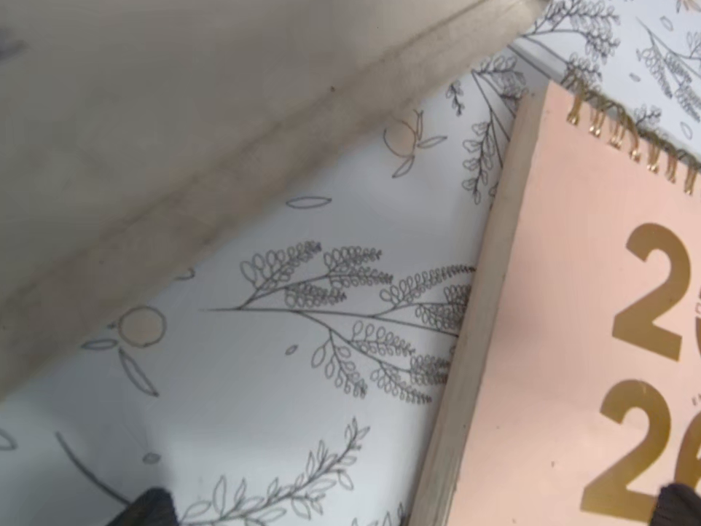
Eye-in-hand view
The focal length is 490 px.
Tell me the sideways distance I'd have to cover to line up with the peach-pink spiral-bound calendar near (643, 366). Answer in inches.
2.7 in to the right.
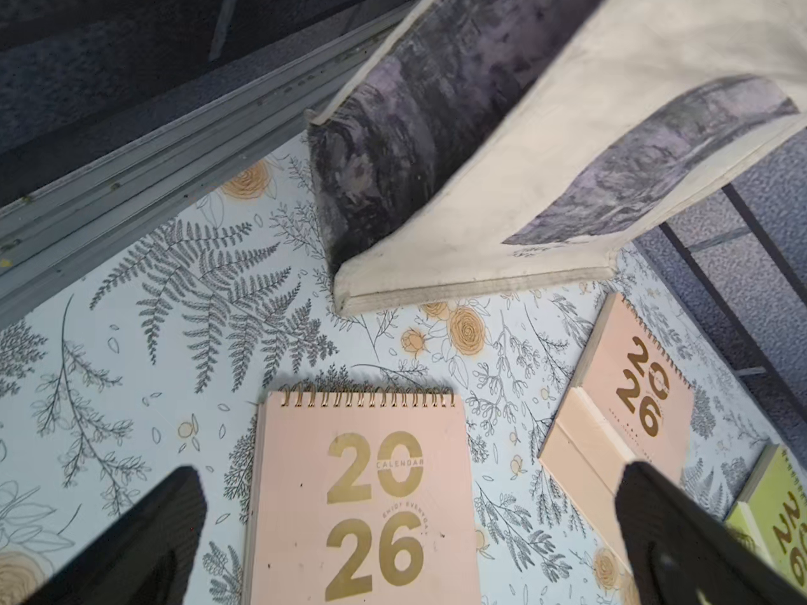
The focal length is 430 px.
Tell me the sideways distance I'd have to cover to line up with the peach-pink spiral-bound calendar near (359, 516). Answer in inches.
1.1 in to the left.
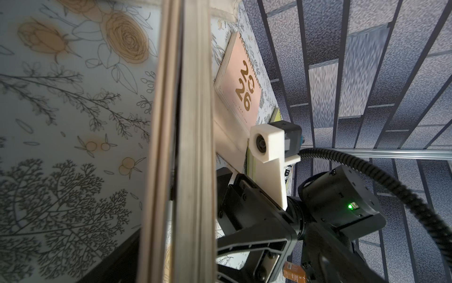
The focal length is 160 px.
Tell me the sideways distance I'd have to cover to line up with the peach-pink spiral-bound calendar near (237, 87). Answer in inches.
0.7 in to the right.
